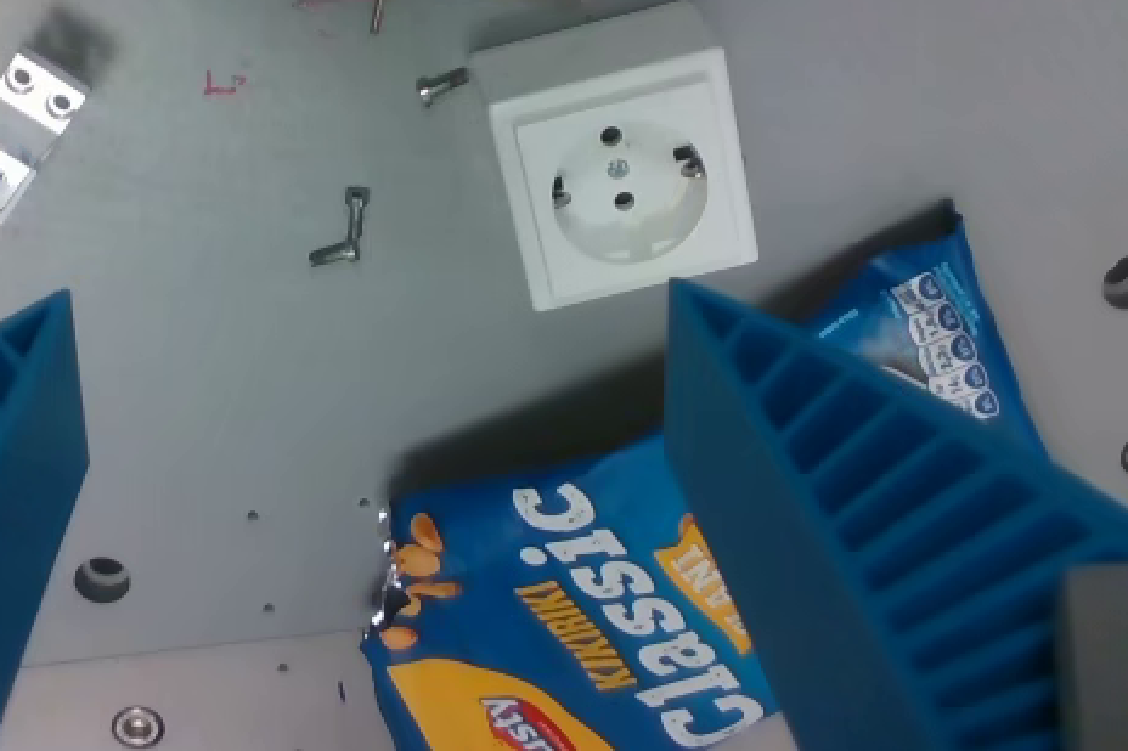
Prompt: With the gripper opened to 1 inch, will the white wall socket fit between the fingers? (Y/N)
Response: N.

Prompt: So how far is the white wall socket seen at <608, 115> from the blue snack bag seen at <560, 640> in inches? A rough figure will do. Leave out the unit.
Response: 7

